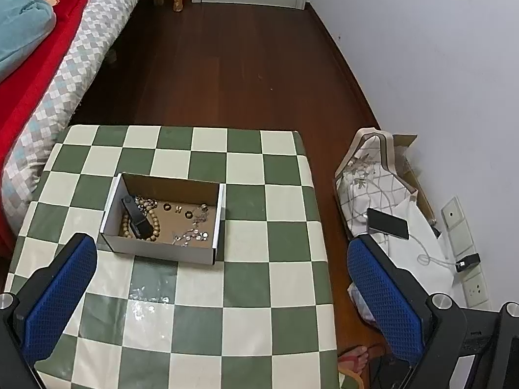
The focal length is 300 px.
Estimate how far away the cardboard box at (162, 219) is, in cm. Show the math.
Real span ≈ 13.5 cm
Endpoints: (158, 259), (168, 178)
Span in pixels = √((168 − 158)² + (259 − 178)²) = 82 px
Depth = focal length × real span ÷ span in pixels = 300 × 13.5 ÷ 82 = 49.4 cm
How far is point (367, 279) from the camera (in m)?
0.089
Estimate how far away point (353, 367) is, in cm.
62.7
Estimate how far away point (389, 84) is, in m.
1.138
